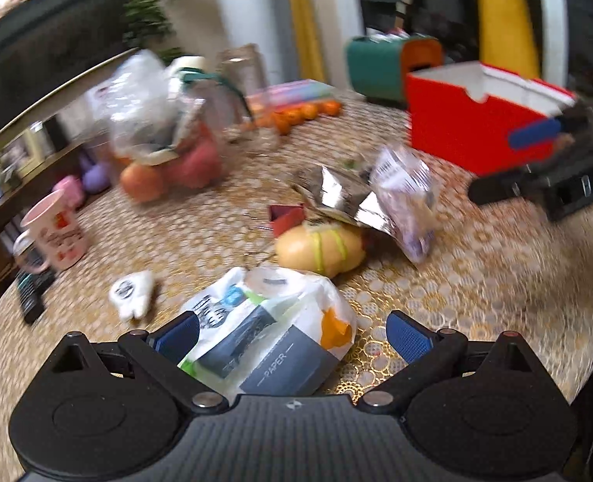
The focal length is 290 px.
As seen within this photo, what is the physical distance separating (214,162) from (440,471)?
1.313 feet

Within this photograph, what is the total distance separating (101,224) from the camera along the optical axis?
39.9 centimetres

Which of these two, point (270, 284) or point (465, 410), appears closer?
point (465, 410)

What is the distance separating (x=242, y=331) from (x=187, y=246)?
203 mm

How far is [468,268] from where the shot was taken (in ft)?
0.72

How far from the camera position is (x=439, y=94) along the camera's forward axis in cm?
29.6

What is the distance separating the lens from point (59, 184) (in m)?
1.11

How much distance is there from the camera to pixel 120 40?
1123 mm

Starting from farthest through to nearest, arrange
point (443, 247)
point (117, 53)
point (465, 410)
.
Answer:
1. point (117, 53)
2. point (443, 247)
3. point (465, 410)

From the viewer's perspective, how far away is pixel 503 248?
0.736 feet

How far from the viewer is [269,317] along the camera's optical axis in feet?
0.46

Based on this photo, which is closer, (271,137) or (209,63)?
(209,63)

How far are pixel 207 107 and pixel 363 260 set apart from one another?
28.9cm

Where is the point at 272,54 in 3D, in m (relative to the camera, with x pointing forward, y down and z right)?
(1.404, -1.061, -0.131)

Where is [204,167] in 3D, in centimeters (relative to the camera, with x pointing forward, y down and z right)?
(37.0, -9.8, -12.3)

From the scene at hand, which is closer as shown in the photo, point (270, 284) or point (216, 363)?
point (216, 363)

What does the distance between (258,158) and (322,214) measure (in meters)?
0.26

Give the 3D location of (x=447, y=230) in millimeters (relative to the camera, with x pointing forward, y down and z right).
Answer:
(255, -11, 146)

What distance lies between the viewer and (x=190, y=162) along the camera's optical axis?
358 millimetres

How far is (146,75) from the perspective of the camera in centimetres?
32.4

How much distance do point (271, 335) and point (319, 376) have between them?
40 millimetres

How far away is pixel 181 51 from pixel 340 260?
1.71 meters

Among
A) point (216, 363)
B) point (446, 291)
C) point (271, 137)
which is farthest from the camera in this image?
point (271, 137)
